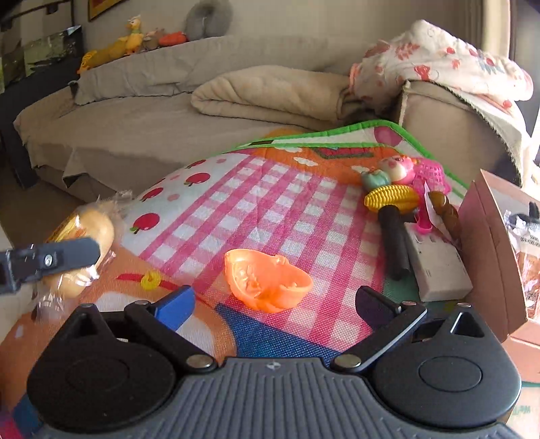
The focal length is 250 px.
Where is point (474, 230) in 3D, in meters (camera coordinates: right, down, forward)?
(0.193, 0.003, 0.185)

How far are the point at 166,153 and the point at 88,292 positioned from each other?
0.478 metres

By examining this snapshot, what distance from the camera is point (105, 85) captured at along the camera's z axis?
1.247m

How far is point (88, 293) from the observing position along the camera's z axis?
6.37 inches

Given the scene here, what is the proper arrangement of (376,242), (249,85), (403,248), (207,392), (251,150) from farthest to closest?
(249,85)
(251,150)
(376,242)
(403,248)
(207,392)

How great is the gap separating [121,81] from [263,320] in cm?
172.4

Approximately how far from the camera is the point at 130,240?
207 mm

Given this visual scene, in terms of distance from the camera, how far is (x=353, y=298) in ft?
0.567

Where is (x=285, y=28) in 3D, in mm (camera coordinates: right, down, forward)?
(54, -937, 914)

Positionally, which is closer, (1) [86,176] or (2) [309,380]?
(2) [309,380]

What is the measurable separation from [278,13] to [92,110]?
1172mm

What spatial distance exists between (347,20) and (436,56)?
31.34 inches

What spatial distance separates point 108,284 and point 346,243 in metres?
0.205

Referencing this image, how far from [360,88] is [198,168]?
0.364 metres

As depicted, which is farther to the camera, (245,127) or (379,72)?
(245,127)

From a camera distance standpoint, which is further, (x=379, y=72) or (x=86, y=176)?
(x=86, y=176)

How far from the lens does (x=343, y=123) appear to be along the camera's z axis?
532 millimetres

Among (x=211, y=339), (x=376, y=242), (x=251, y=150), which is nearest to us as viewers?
(x=211, y=339)

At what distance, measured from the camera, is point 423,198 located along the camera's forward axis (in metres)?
0.210

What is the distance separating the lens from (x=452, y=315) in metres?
0.071

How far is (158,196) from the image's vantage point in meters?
0.268

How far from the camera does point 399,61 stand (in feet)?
1.119

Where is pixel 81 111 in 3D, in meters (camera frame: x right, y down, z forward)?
(-1.265, -0.768, 1.163)
